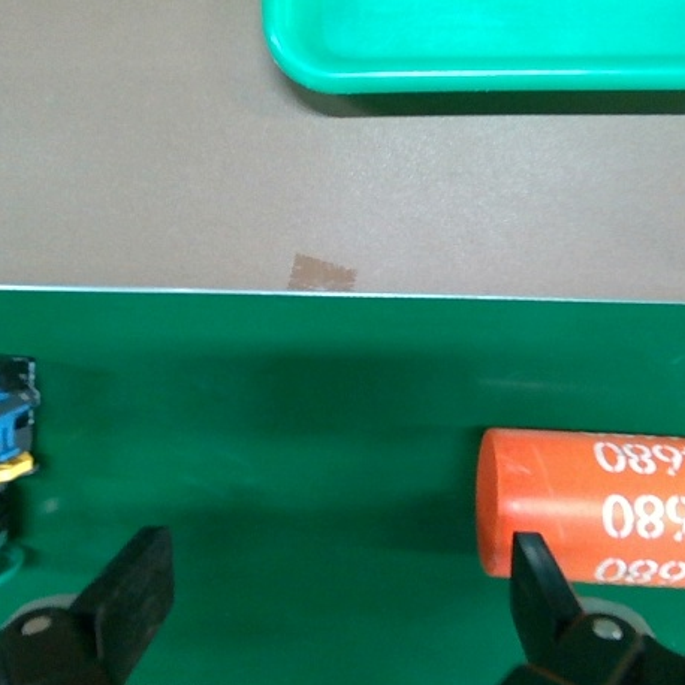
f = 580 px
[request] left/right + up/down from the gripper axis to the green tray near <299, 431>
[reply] Left by 0.019 metres, then up by 0.021 metres
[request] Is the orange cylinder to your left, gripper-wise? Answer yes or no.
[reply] No
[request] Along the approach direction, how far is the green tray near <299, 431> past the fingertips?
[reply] Around 0.043 metres
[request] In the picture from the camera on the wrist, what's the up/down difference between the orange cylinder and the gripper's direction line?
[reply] Up by 0.009 metres
